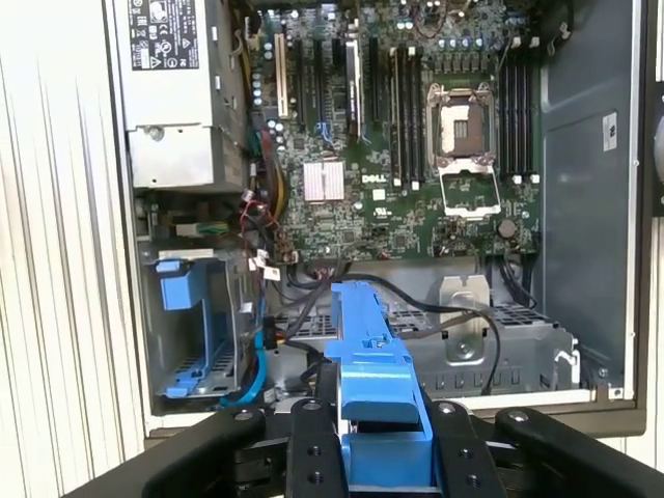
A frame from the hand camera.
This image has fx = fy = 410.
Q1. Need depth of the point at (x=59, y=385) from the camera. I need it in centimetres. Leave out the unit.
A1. 51

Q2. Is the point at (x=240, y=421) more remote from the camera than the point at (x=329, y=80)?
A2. No

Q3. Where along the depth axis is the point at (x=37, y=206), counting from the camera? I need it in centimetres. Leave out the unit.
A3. 50

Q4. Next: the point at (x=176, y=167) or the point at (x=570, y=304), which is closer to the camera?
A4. point at (x=176, y=167)

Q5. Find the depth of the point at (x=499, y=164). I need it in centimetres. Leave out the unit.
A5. 47

